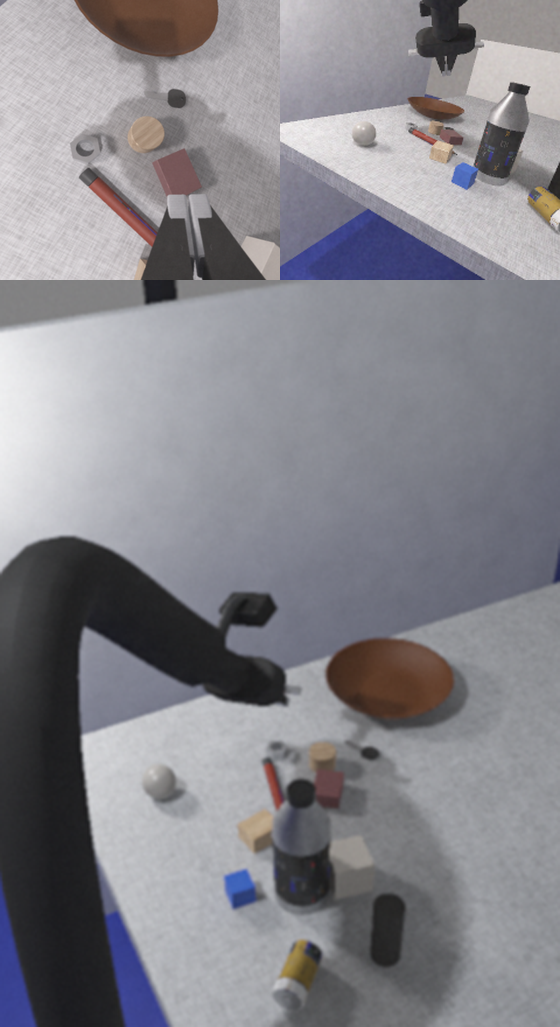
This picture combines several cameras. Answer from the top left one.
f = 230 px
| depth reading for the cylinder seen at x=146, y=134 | 234 millimeters |
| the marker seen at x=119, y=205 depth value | 224 millimeters |
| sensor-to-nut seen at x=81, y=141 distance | 234 millimeters |
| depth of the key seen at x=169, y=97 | 274 millimeters |
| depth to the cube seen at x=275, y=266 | 208 millimeters |
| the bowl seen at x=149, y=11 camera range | 295 millimeters |
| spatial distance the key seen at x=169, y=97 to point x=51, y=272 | 211 millimeters |
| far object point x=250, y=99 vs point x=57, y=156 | Point x=250, y=99 |
